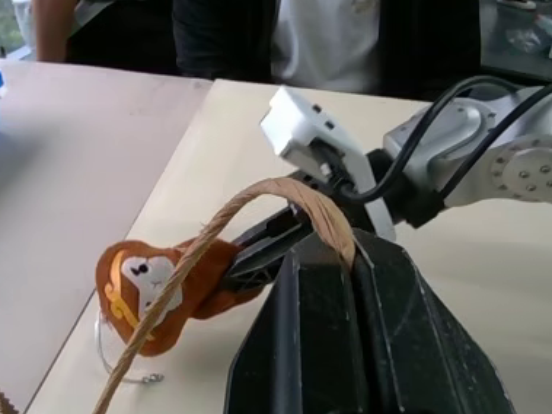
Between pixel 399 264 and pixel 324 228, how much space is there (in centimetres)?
1.5

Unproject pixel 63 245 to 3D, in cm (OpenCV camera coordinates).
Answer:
(-16.6, 3.0, 45.2)

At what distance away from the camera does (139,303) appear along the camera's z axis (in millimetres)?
324

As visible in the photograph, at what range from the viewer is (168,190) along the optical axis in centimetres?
52.2

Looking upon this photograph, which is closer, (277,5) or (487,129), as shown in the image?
(487,129)

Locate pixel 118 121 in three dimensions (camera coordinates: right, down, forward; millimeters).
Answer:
(-170, -92, 629)

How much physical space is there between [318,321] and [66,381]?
1.058ft

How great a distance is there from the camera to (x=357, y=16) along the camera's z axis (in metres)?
0.910

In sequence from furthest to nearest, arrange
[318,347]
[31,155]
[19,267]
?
[31,155]
[19,267]
[318,347]

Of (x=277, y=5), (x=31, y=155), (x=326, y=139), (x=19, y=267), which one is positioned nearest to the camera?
(x=326, y=139)

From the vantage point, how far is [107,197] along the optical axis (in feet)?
1.672

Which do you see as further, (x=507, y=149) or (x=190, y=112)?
(x=190, y=112)

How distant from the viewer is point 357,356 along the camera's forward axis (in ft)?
0.209

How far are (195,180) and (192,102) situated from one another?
0.176 meters

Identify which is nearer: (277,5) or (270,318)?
(270,318)

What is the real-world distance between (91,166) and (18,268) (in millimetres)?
147

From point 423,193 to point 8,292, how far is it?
11.57 inches

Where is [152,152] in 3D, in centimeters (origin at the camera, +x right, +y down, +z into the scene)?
(-12.3, -5.4, 57.8)

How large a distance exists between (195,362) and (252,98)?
1.370 ft

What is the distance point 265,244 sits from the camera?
0.326 metres

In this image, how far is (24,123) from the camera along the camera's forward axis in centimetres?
61.7

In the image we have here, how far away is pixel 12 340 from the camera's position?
373 mm

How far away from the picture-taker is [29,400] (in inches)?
13.21
